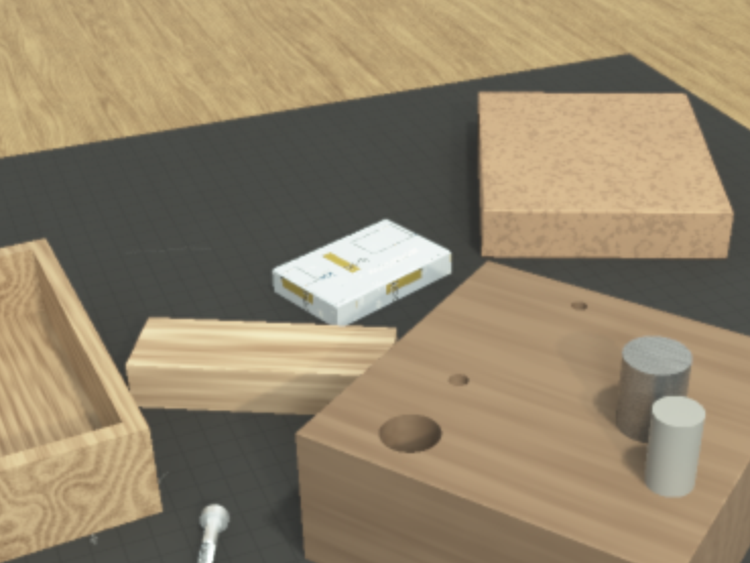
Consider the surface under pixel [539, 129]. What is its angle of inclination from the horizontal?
0 degrees
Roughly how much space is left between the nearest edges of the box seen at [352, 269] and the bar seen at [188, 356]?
1.0 in
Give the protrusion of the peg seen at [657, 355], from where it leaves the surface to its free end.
1.0 in
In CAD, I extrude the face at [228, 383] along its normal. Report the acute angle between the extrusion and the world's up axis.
90 degrees
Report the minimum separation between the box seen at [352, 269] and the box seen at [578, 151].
0.9 in
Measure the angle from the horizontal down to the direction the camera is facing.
31 degrees
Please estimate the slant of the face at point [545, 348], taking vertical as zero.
90 degrees
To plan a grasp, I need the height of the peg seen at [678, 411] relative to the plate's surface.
1.0 in
